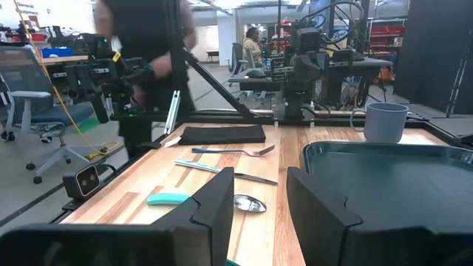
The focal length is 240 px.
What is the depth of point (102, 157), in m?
2.442
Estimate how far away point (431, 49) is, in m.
3.587
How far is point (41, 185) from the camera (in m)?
2.007
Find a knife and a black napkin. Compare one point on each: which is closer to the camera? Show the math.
Knife: pixel (186, 162), depth ≈ 51.0 cm
Black napkin: pixel (197, 136), depth ≈ 65.0 cm
Depths: 51.0 < 65.0
Answer: knife
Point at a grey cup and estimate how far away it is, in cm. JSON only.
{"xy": [386, 114], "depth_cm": 54.8}
